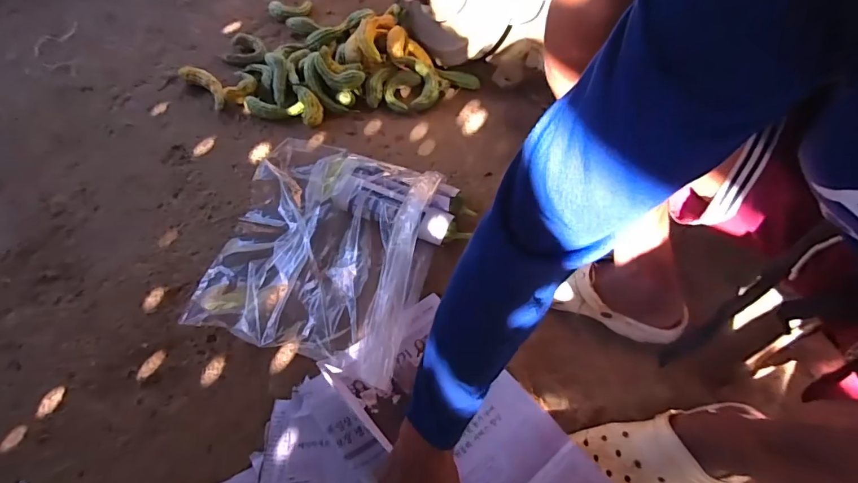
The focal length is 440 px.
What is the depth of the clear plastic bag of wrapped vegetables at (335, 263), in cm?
67.1
